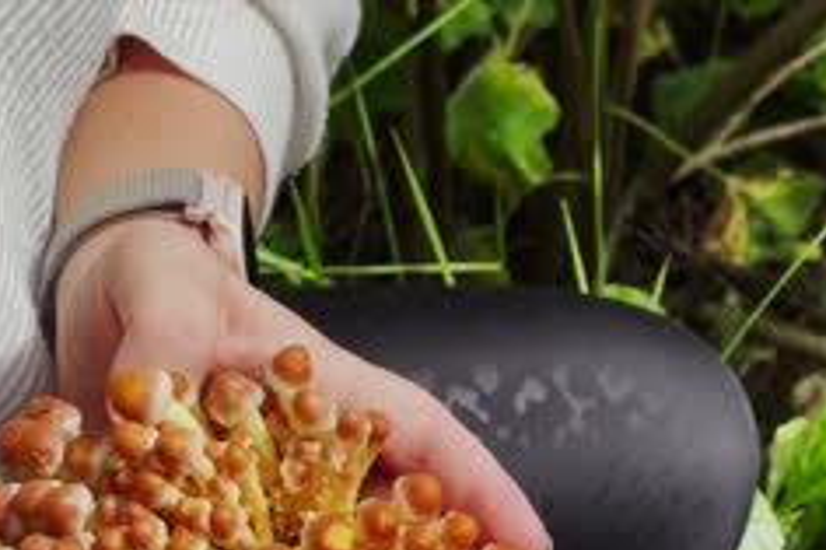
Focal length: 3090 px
**Question:** Find the distance between the wristwatch located at x=159, y=197 and the camera. Reply in plain English.
**Answer:** Depth: 38.1 in.

